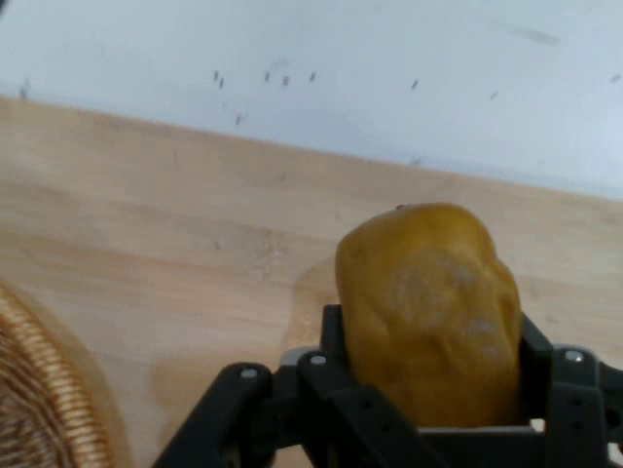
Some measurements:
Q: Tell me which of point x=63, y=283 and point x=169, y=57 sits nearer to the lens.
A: point x=63, y=283
